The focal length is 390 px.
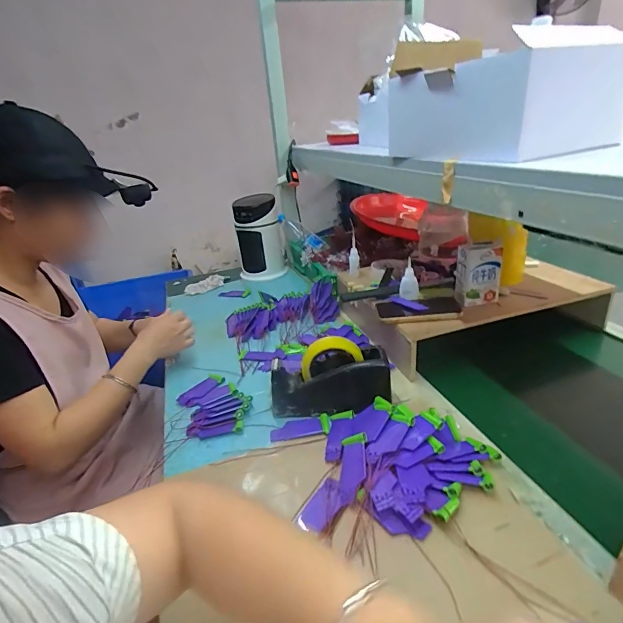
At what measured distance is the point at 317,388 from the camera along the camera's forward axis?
61.1cm

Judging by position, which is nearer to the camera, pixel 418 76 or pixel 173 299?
pixel 418 76

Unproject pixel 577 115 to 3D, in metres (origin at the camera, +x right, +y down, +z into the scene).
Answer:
(0.316, -0.234, 0.467)

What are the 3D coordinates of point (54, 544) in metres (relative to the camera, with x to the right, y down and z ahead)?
(-0.157, 0.142, 0.240)

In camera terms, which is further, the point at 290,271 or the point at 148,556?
the point at 290,271

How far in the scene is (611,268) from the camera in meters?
1.148

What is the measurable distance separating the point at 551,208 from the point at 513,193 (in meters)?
0.048

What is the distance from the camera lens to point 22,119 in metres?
0.586

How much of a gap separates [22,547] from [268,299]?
81.7cm

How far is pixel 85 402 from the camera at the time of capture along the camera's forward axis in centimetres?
63.7

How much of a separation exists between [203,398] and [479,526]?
1.519 ft

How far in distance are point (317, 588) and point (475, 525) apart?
0.811 ft

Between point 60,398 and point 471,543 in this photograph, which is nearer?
point 471,543

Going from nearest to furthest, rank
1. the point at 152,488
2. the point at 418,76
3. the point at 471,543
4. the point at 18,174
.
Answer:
the point at 152,488 < the point at 471,543 < the point at 418,76 < the point at 18,174

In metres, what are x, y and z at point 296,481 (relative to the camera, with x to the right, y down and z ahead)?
(-0.020, 0.232, 0.535)

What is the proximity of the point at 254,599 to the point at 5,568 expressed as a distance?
0.157 metres

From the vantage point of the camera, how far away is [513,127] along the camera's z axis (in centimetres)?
44.9

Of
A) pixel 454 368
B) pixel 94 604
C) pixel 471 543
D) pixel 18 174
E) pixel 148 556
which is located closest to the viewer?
pixel 94 604

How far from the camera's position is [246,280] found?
121.4 cm

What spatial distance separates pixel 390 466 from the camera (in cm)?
49.5

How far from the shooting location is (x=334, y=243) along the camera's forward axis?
126.9 cm

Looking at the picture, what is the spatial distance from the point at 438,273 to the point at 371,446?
458 millimetres

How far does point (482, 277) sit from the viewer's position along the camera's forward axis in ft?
2.318
